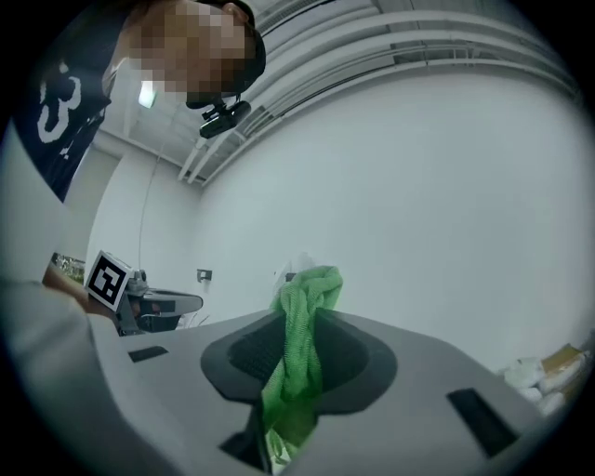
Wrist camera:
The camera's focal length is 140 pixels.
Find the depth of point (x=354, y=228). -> The depth of point (x=354, y=228) is 0.620 metres.
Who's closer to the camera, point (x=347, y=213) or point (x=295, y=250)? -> Depth-wise, of point (x=347, y=213) and point (x=295, y=250), the nearer is point (x=347, y=213).
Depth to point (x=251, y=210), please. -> The depth of point (x=251, y=210) is 1.176 metres.
